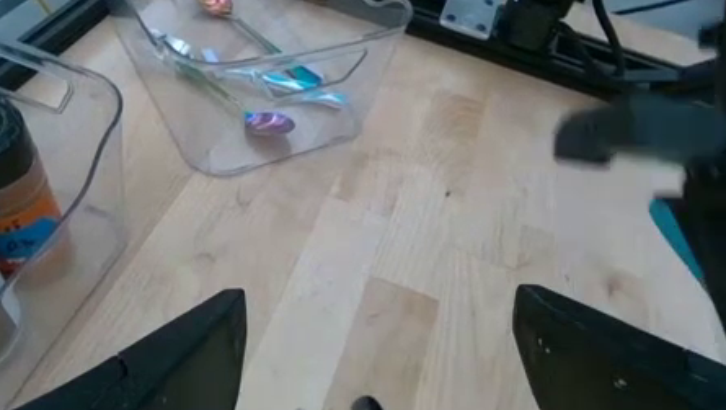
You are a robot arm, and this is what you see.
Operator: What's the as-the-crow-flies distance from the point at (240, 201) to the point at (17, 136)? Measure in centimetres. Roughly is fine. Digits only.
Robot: 15
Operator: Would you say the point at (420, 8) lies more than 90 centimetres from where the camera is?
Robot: No.
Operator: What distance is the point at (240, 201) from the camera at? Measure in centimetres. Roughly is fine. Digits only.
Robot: 36
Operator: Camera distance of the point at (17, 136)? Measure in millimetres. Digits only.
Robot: 231
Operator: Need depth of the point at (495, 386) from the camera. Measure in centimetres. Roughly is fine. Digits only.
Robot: 31
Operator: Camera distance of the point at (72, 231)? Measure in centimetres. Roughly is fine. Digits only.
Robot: 24
